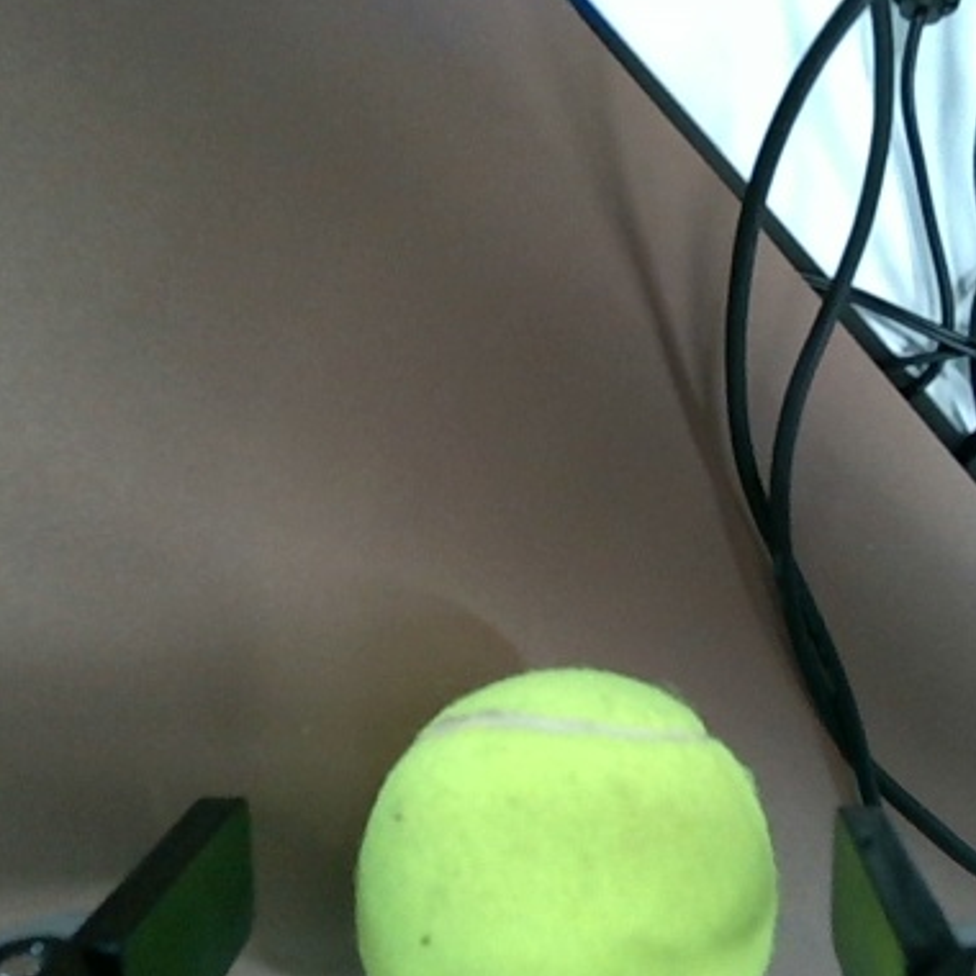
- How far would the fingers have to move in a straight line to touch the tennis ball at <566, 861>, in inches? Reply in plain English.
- Distance from the fingertips to the tennis ball at <566, 861>: 1.1 inches.
